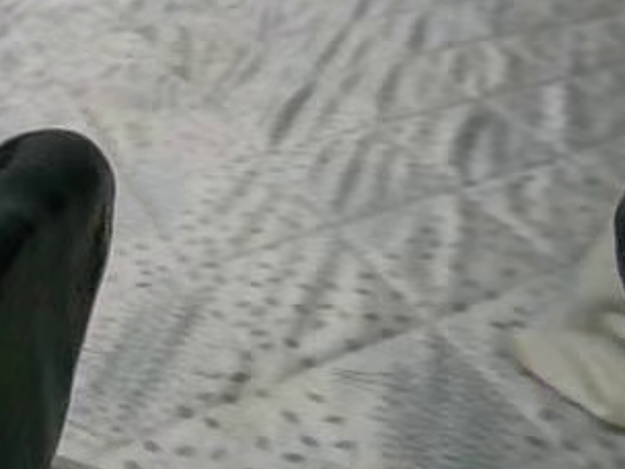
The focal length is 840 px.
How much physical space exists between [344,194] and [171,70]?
0.823 feet

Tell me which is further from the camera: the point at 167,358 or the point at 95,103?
the point at 95,103

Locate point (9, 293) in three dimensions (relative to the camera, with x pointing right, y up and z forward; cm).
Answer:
(-2.5, -0.5, 7.1)

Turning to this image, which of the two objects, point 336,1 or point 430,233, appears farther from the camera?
point 336,1

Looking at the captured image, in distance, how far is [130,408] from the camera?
0.425 meters

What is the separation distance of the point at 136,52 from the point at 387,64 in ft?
0.769

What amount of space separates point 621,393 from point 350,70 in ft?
1.306

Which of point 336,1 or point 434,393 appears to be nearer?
point 434,393

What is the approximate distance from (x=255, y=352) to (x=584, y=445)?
0.558 feet

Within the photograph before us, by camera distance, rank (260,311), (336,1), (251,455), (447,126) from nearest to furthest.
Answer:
(251,455) < (260,311) < (447,126) < (336,1)

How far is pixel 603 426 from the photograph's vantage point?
1.355 feet

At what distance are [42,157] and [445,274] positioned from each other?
428 millimetres

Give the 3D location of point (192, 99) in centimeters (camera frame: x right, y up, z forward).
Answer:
(-10.1, 11.2, 68.7)

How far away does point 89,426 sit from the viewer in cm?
41.8

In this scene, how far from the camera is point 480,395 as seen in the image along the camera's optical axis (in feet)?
1.409

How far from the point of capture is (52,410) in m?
0.088

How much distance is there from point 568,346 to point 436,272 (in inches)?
3.58

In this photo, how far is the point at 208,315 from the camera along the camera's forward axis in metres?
0.478

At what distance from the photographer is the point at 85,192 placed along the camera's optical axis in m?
0.094

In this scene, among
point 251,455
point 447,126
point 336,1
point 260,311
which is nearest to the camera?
point 251,455

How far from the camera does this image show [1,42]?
0.799 metres

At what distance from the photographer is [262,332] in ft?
1.532

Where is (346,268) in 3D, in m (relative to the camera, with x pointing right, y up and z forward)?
(0.020, -0.019, 0.508)
